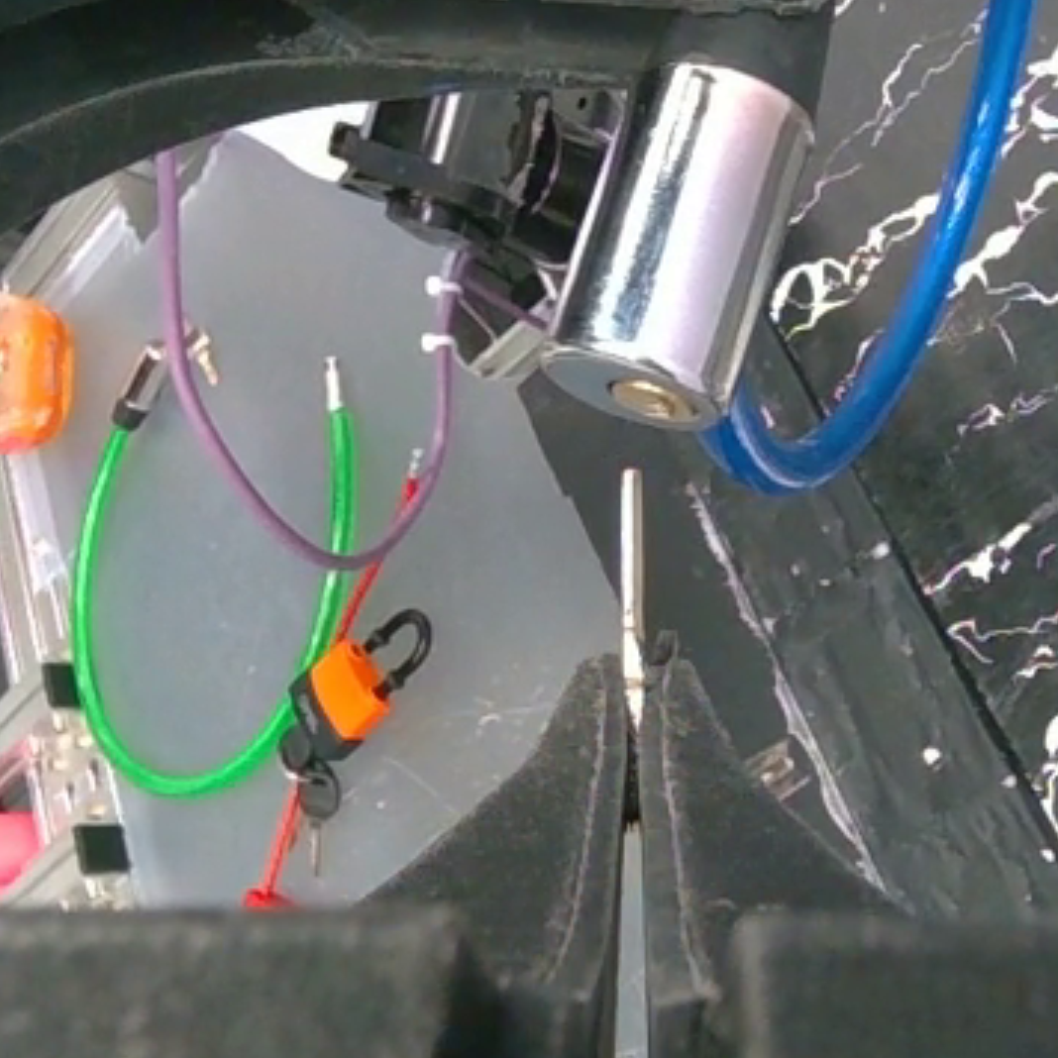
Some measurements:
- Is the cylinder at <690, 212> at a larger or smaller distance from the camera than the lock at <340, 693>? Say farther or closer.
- closer
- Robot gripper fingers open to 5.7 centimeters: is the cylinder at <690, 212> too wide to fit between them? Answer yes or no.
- no
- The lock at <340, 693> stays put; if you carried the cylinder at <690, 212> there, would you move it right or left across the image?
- left
